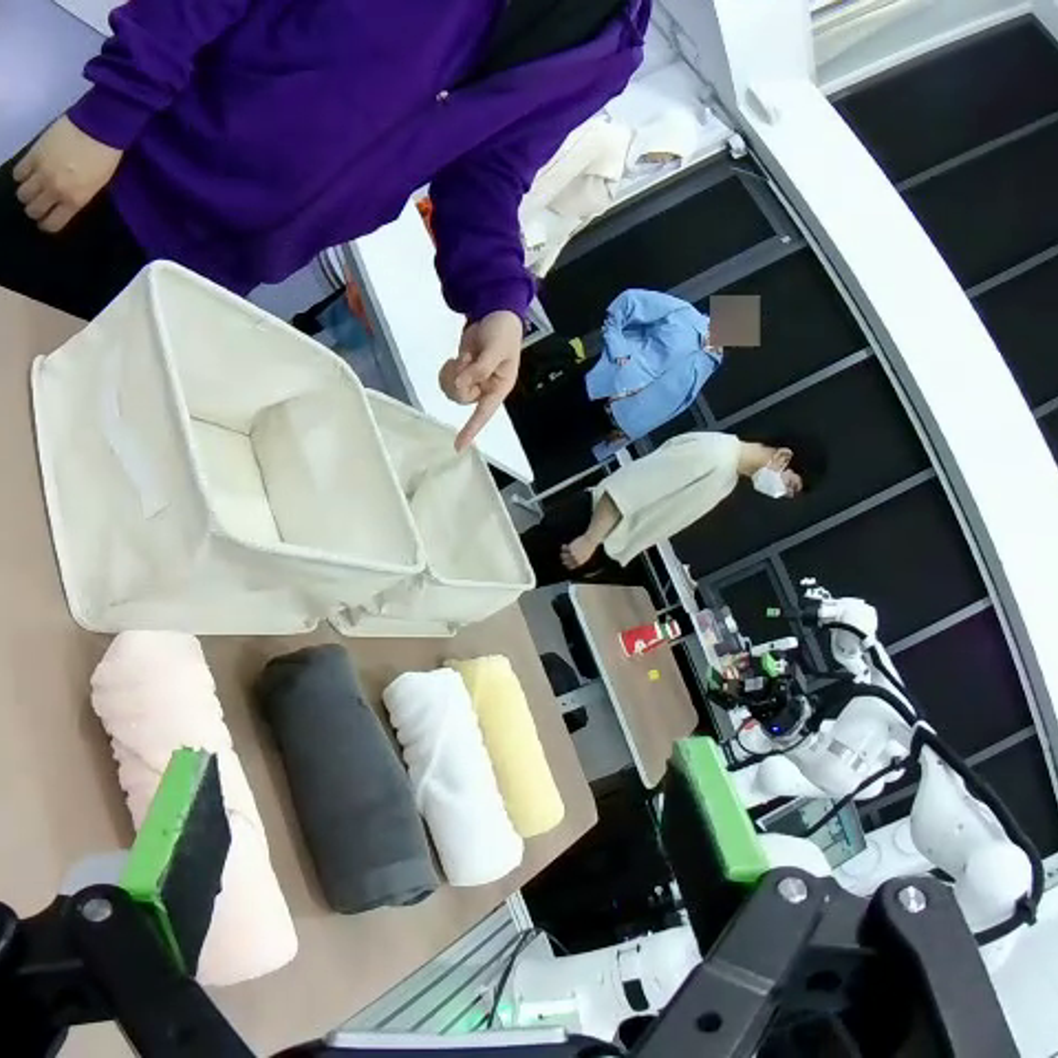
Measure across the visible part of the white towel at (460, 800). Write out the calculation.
Actual size: about 21.1 cm
Edge pixels: (415, 673), (490, 882)
Apparent size = sqrt((490 - 415)^2 + (882 - 673)^2) = 222 px
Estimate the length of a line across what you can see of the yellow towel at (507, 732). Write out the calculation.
Actual size: about 21.3 cm
Edge pixels: (478, 659), (546, 829)
Apparent size = sqrt((546 - 478)^2 + (829 - 659)^2) = 183 px
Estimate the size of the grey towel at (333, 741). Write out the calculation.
Actual size: about 19.9 cm
Edge pixels: (304, 651), (387, 904)
Apparent size = sqrt((387 - 304)^2 + (904 - 651)^2) = 266 px
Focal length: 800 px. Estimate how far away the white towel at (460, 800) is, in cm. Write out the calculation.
Distance from the camera = focal length * actual size / apparent size = 800 * 21.1 / 222 = 76.0 cm
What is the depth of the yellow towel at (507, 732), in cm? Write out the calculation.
Distance from the camera = focal length * actual size / apparent size = 800 * 21.3 / 183 = 93.1 cm
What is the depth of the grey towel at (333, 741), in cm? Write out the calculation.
Distance from the camera = focal length * actual size / apparent size = 800 * 19.9 / 266 = 59.8 cm
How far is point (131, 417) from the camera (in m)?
0.48
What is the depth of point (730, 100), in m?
3.93
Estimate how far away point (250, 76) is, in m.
0.64
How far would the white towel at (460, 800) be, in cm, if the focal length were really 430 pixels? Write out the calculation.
Distance from the camera = focal length * actual size / apparent size = 430 * 21.1 / 222 = 40.9 cm
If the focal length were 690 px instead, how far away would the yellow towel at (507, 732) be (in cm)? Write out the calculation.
Distance from the camera = focal length * actual size / apparent size = 690 * 21.3 / 183 = 80.3 cm
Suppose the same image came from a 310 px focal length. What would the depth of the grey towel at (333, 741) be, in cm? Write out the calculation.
Distance from the camera = focal length * actual size / apparent size = 310 * 19.9 / 266 = 23.2 cm
